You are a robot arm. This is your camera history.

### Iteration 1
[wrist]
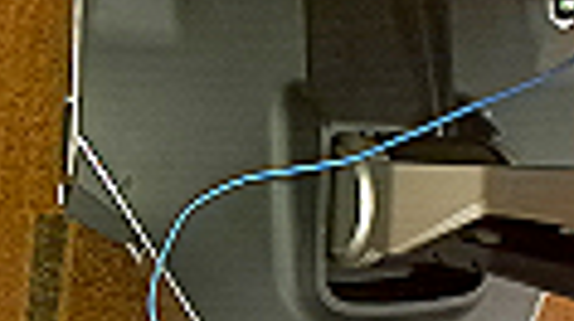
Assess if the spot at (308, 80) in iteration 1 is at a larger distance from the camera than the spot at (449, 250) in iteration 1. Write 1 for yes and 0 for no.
1


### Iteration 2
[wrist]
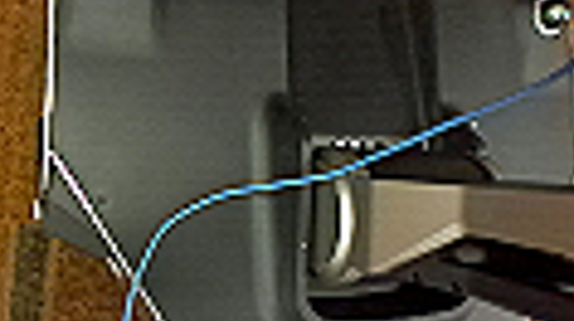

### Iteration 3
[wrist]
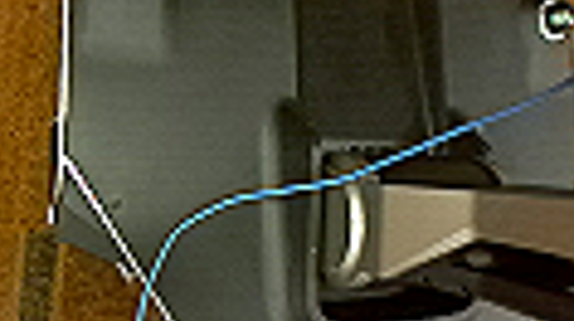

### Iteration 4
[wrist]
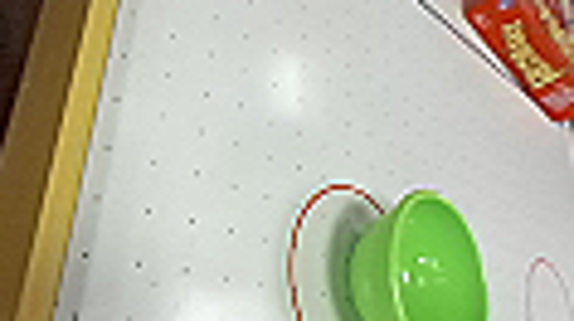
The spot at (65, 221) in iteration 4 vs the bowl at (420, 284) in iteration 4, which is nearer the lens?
The spot at (65, 221) in iteration 4.

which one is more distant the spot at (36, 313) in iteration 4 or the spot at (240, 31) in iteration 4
The spot at (240, 31) in iteration 4.

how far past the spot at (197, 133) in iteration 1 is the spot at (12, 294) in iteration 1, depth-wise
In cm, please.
20.1 centimeters.

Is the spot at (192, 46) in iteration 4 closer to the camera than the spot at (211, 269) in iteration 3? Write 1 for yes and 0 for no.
1

